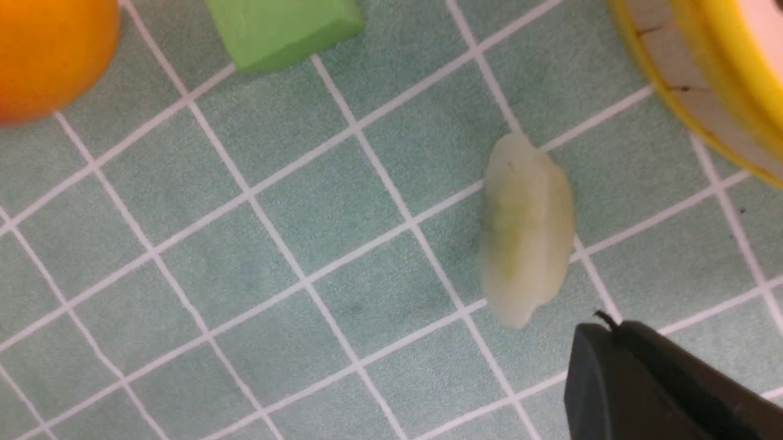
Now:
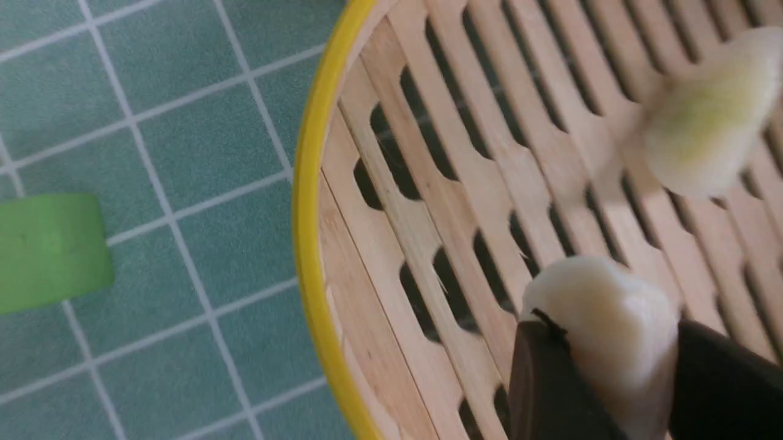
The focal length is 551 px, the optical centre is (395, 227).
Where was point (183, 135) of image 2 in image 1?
out of view
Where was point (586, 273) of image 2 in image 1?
moved
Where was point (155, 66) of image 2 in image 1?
out of view
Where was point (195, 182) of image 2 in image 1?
out of view
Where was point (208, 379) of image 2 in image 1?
[489, 145]
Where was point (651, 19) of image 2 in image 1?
out of view
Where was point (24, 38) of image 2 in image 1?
out of view
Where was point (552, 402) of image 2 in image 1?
on the gripper
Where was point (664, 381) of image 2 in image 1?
on the gripper
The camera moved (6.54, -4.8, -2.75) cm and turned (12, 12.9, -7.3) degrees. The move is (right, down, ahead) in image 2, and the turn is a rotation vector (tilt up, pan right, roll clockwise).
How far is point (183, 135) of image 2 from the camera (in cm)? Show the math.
In image 1: out of view, so can't triangulate
Estimated depth ≈ 22.7 cm
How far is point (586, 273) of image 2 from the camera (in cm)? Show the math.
In image 1: it moved, so can't triangulate
Estimated depth ≈ 11.5 cm
